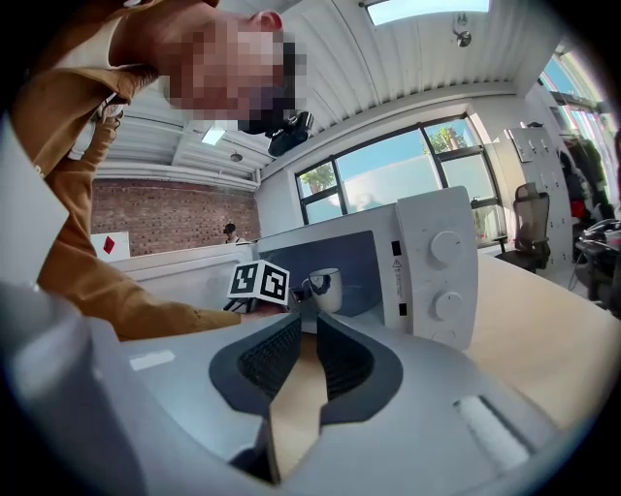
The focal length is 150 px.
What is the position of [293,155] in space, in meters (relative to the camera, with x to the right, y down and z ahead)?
(-0.342, -1.705, 2.548)

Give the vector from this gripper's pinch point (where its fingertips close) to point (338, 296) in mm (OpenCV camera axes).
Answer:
(66, 63, 203)

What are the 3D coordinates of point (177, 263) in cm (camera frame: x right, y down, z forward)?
(-24.9, 3.5, 21.6)

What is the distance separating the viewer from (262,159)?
267.2cm

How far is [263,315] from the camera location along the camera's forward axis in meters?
0.23

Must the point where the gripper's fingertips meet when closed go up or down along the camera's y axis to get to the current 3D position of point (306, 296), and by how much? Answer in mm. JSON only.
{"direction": "down", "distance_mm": 62}

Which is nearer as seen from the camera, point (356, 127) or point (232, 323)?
point (232, 323)

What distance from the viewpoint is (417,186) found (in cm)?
188.4

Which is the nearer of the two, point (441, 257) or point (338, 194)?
point (441, 257)

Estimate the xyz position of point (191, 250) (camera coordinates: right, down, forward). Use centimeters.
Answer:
(-23.5, 1.2, 24.1)

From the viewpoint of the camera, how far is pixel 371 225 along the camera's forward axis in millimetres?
223

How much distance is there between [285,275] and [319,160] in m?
2.96

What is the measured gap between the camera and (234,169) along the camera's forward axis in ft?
8.87

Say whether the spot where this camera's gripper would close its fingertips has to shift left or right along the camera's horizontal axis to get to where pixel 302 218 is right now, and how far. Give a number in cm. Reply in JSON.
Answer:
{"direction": "left", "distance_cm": 18.3}

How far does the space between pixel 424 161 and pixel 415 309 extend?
8.674 feet

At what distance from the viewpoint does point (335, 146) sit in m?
2.27

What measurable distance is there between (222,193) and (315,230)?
10.482 ft

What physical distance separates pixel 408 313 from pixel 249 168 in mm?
3509

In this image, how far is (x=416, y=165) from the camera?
183.9 centimetres

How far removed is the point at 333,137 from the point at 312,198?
1.20 m

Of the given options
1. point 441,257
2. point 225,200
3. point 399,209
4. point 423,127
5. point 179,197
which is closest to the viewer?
point 441,257

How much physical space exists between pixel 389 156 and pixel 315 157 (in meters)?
1.31

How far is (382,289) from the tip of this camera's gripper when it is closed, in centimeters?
17.3

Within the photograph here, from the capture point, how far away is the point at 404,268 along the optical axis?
203 millimetres

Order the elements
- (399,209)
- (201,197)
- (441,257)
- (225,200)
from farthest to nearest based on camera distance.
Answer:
1. (225,200)
2. (201,197)
3. (399,209)
4. (441,257)

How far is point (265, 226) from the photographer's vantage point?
329.3 cm
